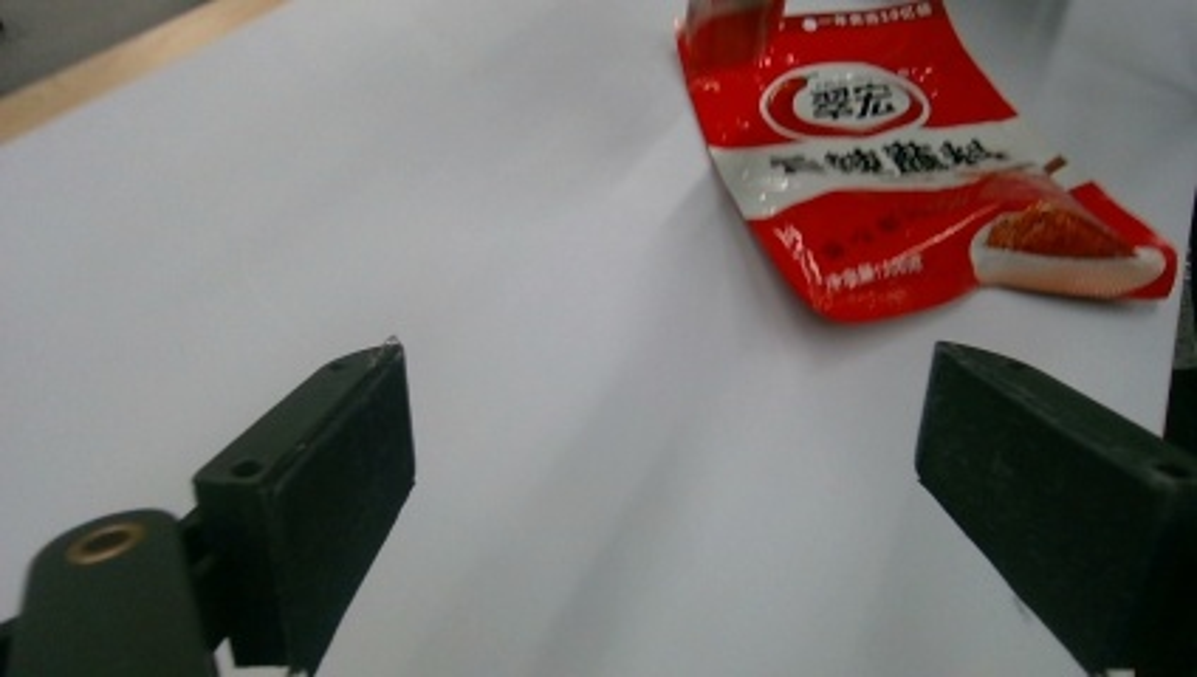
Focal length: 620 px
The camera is 18.7 cm above the work surface.
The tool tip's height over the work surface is 9.0 cm.
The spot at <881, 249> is 2.4 cm above the work surface.
